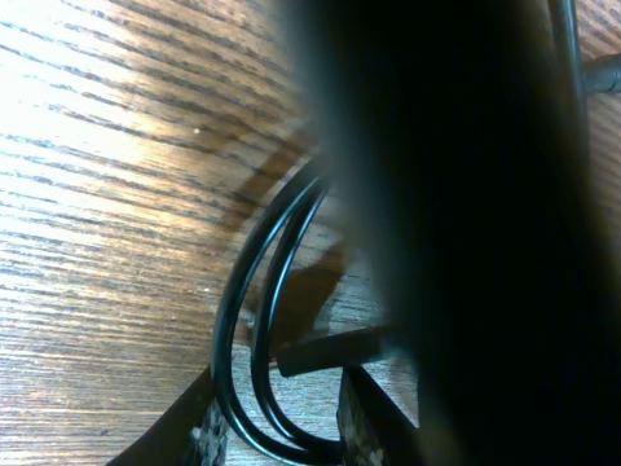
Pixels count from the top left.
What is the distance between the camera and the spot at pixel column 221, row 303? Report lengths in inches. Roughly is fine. 3
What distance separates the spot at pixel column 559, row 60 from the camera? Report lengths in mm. 88
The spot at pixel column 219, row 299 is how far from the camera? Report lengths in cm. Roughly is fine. 9
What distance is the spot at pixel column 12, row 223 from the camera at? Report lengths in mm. 65
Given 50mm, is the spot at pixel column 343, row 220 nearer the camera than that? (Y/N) N
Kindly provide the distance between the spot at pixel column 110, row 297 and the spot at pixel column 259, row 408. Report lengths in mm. 49
